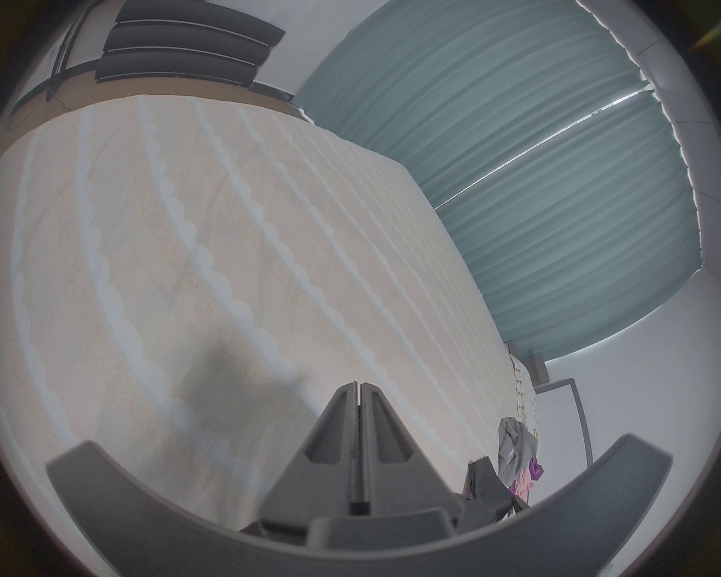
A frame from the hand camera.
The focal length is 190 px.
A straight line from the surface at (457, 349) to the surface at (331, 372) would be 0.370 meters long.
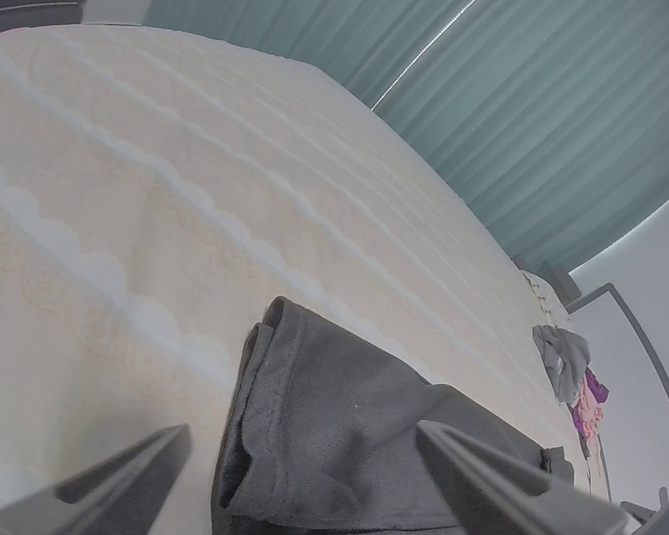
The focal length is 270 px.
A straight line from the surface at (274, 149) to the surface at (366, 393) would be 0.238 meters long.
